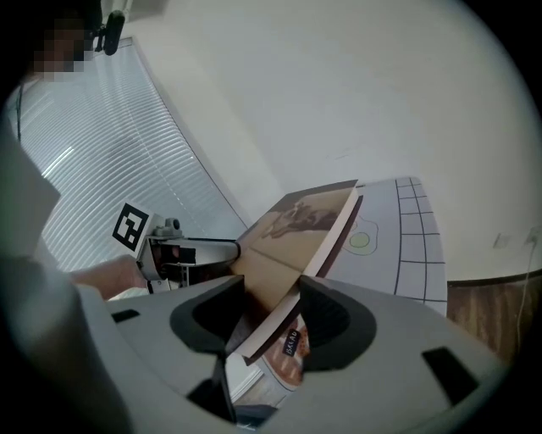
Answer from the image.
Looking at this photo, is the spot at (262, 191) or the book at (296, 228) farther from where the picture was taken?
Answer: The spot at (262, 191).
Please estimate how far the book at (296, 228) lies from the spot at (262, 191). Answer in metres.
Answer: 0.524m.
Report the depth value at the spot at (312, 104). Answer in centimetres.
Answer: 34.6cm.
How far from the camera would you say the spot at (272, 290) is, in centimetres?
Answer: 9.5cm.
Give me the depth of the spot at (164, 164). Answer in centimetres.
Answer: 38.7cm.
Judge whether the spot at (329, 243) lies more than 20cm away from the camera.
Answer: Nope.
